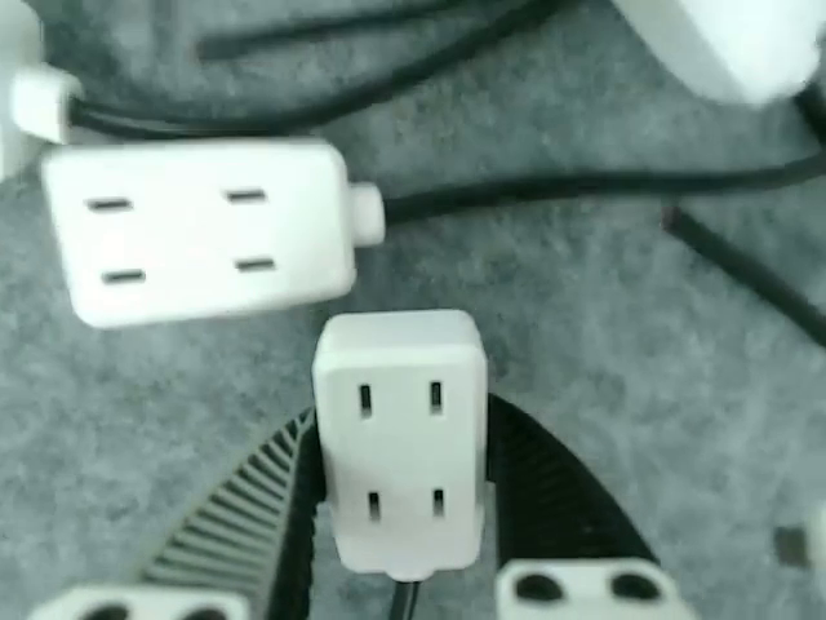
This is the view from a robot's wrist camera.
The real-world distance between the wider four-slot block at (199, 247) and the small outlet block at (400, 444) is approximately 5 centimeters.
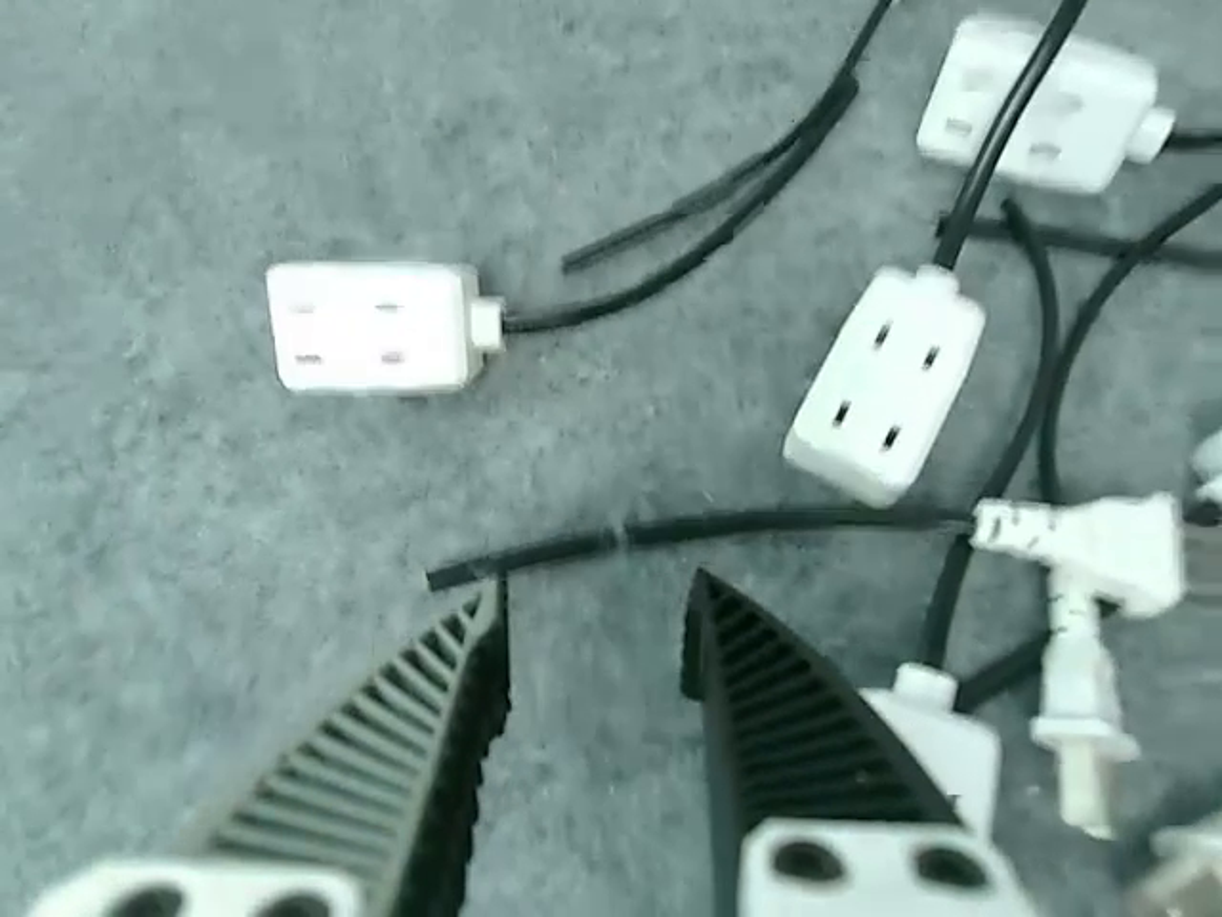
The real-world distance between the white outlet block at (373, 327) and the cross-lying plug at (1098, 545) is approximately 17 centimeters.
